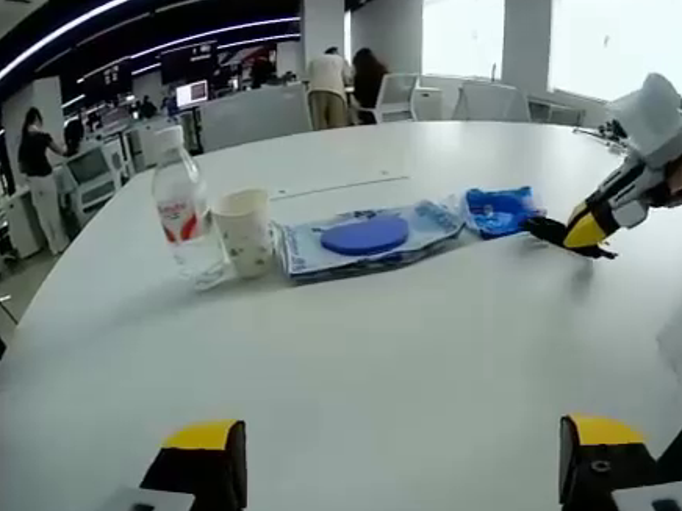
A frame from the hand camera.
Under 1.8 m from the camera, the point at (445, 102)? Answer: no
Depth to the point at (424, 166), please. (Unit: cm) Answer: 65.4 cm
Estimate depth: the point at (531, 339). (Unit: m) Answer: 0.237 m
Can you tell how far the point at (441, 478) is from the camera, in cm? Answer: 15.6 cm
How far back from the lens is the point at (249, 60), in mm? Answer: 5040 mm
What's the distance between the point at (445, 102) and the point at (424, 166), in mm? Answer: 3319 mm
